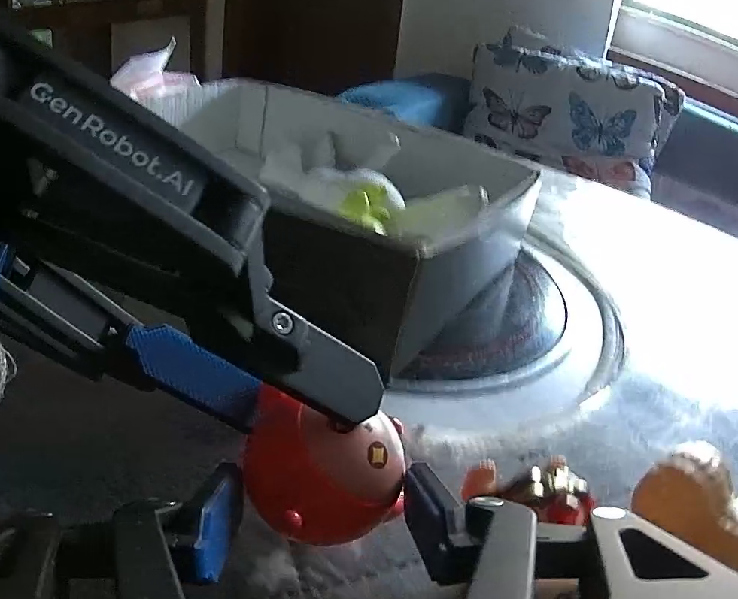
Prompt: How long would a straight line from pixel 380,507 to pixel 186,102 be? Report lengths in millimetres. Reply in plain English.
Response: My estimate is 388 millimeters.

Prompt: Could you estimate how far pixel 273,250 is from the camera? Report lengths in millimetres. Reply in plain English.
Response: I'd say 257 millimeters.

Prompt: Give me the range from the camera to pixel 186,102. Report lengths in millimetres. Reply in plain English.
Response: Maybe 425 millimeters.

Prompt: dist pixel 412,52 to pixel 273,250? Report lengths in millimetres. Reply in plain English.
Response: About 1990 millimeters, straight-line.

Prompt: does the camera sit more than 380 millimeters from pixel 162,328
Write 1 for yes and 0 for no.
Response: 0

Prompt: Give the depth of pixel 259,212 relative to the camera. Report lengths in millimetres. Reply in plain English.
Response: I'd estimate 101 millimeters.

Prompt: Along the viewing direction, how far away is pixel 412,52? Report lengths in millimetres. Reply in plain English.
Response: Somewhere near 2004 millimeters.

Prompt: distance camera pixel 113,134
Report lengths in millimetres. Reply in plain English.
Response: Around 85 millimeters.

